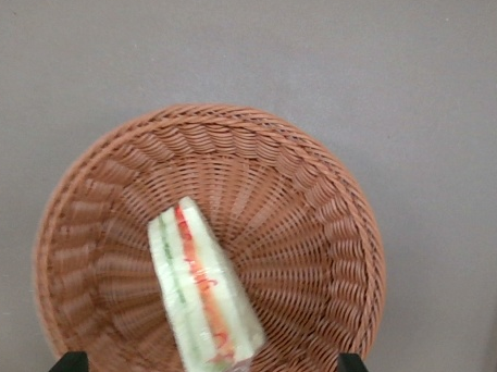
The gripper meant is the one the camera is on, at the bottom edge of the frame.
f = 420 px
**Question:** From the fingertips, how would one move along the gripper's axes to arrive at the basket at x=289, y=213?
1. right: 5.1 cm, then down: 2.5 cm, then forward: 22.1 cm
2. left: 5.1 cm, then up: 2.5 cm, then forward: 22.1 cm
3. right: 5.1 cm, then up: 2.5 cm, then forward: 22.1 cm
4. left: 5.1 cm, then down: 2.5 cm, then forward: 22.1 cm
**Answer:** 3

